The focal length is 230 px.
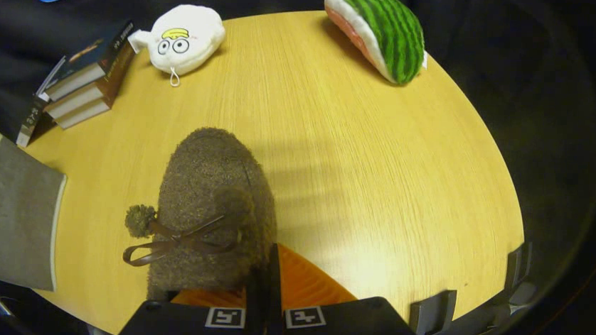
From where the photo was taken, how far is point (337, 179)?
10.67 inches

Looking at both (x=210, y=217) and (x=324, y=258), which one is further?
(x=324, y=258)

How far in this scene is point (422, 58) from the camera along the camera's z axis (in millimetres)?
296

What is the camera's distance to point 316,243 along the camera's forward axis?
0.771ft

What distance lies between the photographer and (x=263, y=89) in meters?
0.347

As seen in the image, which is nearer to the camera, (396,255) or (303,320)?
(303,320)

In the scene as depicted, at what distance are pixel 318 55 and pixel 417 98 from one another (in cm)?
20.2

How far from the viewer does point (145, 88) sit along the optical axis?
36.8 centimetres

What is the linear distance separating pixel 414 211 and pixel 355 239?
0.262 feet

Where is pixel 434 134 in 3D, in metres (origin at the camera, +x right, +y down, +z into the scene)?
(0.202, -0.051, 0.298)

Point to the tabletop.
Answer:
(373, 159)

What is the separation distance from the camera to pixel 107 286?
0.638 ft

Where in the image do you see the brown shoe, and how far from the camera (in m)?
(213,201), 0.128 m

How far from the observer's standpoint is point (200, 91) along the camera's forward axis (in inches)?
13.82

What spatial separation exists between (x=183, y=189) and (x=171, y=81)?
349 millimetres

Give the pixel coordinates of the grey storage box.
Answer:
(14, 219)

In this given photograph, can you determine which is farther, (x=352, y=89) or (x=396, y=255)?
(x=352, y=89)

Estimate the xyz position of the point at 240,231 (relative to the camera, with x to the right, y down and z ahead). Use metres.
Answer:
(-0.031, 0.041, 0.122)

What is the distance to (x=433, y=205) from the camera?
248 millimetres

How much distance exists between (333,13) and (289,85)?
20.4 centimetres
